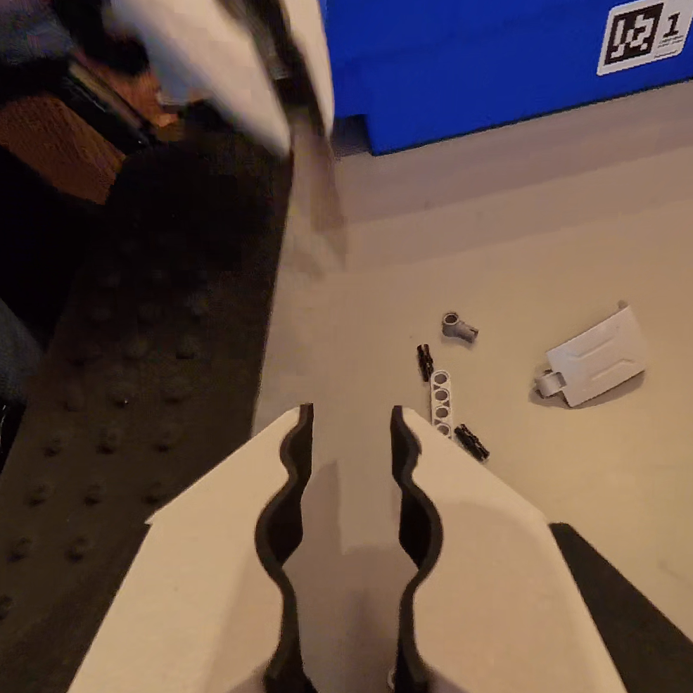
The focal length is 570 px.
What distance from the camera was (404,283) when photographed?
27.2 cm

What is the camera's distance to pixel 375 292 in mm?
272

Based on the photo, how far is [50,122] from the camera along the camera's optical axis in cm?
61.2

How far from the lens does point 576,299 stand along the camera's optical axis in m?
0.248

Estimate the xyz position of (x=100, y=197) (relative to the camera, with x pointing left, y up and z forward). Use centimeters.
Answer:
(26.6, 15.2, 66.7)

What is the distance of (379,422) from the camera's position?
22.6 cm

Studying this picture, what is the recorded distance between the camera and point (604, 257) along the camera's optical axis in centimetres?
26.0

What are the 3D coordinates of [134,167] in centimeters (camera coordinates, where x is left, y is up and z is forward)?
(11.4, 9.1, 33.3)

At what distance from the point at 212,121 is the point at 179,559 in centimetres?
33.8

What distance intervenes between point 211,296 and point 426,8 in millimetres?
152

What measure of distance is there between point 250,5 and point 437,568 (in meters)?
0.202

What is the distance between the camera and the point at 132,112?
1.489ft

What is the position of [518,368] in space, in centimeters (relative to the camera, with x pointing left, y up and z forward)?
(-7.0, -1.1, 23.1)

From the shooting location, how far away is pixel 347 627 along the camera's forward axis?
0.576ft

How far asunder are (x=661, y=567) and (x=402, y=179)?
22.4 centimetres

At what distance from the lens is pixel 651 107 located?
318mm
